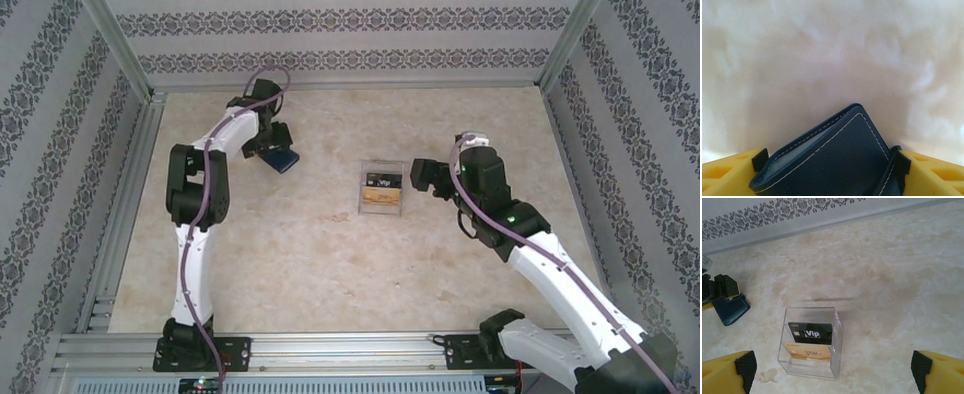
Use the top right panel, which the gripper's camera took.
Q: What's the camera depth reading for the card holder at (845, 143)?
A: 84 mm
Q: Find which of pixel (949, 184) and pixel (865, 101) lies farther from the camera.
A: pixel (865, 101)
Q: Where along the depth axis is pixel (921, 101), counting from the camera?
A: 99 mm
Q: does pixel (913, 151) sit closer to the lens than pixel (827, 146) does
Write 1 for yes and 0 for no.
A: 0
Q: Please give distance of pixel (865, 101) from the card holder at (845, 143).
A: 29 mm
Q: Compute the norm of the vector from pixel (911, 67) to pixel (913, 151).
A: 53 mm
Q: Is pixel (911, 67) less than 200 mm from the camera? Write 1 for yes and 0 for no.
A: 1
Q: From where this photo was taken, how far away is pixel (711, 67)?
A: 91 mm
